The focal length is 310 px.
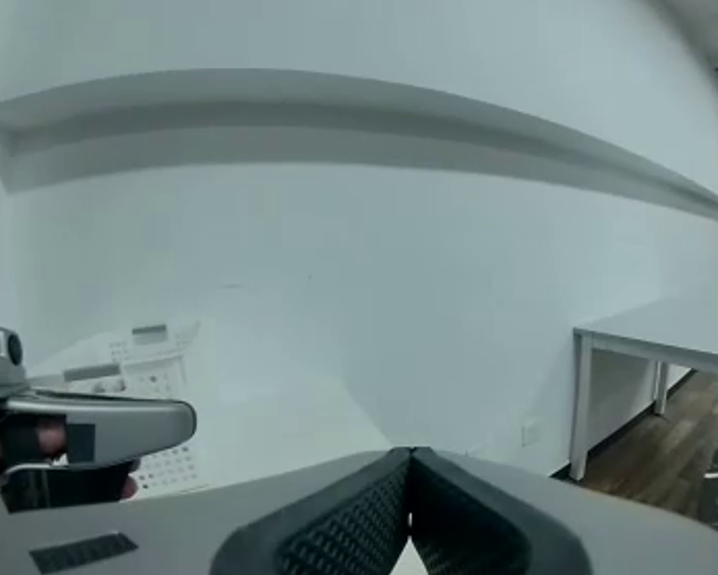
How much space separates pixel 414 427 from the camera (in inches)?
34.58

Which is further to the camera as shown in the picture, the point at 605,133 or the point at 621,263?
the point at 621,263

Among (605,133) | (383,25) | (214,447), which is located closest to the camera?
(214,447)

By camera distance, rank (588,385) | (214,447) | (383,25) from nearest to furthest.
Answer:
1. (214,447)
2. (383,25)
3. (588,385)

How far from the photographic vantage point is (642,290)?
124.0 cm

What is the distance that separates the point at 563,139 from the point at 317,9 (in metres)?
0.899

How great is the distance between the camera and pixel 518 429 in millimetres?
1002

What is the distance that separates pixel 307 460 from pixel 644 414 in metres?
2.051

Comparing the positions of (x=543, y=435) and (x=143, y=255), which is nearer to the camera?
(x=143, y=255)

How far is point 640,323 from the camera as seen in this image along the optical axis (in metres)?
0.973

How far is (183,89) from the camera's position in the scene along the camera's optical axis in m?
0.594

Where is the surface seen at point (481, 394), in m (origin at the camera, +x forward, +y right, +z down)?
(0.944, 0.393, 0.355)

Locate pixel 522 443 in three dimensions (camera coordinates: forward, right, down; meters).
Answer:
(1.015, 0.607, 0.608)

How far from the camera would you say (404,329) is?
855 mm

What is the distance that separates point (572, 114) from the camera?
0.817 meters

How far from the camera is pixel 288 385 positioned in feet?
2.534

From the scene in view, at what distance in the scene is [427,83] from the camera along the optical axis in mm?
660

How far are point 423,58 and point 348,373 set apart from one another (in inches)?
32.42

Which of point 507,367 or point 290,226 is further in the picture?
point 507,367

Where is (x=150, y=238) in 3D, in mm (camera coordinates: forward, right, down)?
(667, -478, -108)

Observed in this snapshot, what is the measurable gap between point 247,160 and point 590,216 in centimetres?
128.6

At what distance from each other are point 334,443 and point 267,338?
0.320 meters

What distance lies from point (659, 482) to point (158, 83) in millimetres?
2218
